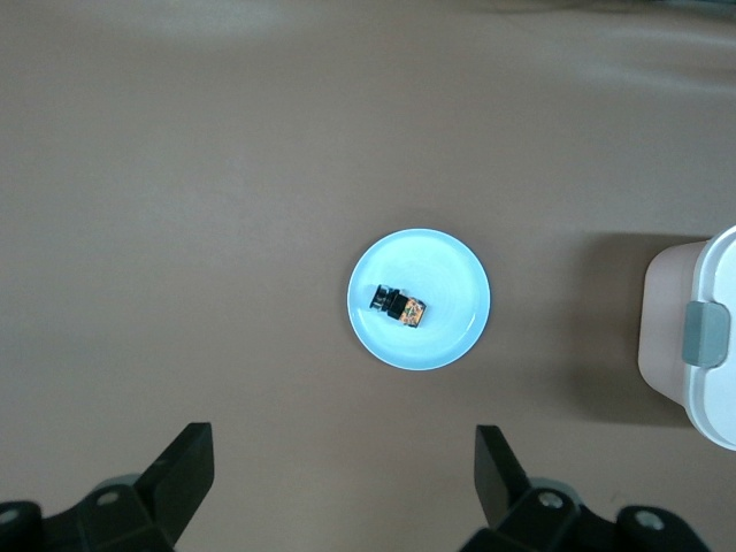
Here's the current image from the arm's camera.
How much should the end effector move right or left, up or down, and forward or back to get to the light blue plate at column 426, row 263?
8.2 cm to the right, then 4.7 cm up, then 43.5 cm forward
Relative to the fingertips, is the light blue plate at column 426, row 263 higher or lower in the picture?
higher
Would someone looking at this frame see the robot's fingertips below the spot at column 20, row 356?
yes
